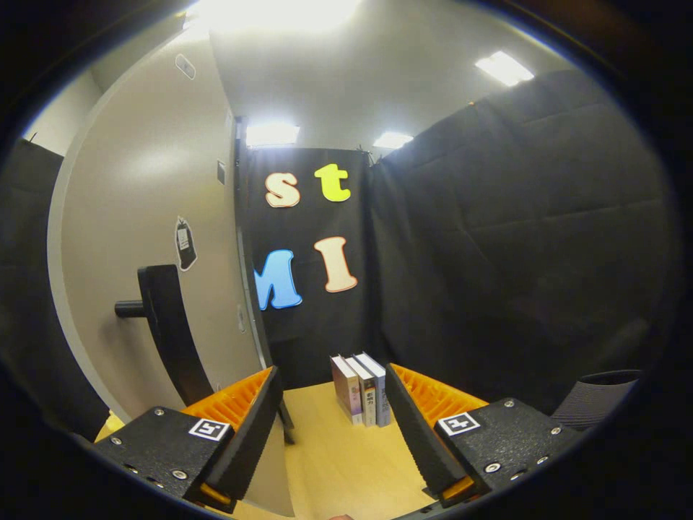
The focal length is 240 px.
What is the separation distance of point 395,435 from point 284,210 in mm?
1223

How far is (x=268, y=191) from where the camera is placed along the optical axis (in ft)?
3.873

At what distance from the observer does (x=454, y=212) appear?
87.5 centimetres

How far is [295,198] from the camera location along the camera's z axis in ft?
4.025

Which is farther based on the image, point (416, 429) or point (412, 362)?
point (412, 362)

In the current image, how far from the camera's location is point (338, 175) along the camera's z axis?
1.345m

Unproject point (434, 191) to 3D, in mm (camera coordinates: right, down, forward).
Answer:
(394, -349, 962)

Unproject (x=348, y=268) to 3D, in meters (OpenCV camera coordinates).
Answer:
(0.010, 0.050, 1.252)

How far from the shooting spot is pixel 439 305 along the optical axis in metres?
0.952

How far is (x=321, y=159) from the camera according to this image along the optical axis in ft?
4.369

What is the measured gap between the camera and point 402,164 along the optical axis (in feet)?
3.718

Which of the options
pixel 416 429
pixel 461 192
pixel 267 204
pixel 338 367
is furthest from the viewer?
pixel 267 204

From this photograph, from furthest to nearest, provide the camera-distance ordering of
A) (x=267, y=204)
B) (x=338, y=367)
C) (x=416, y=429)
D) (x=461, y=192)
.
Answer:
1. (x=267, y=204)
2. (x=461, y=192)
3. (x=338, y=367)
4. (x=416, y=429)

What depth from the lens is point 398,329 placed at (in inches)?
45.27

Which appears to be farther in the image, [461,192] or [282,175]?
[282,175]

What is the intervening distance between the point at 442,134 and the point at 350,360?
1078mm

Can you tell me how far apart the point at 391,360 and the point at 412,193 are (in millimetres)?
1004

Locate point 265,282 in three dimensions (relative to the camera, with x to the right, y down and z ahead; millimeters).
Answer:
(-397, 126, 1107)

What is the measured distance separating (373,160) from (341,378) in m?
1.444

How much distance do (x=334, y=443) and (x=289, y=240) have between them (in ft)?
3.398

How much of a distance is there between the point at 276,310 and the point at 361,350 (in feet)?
1.712

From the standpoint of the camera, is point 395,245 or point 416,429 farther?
point 395,245

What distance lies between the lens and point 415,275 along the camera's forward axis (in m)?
1.087
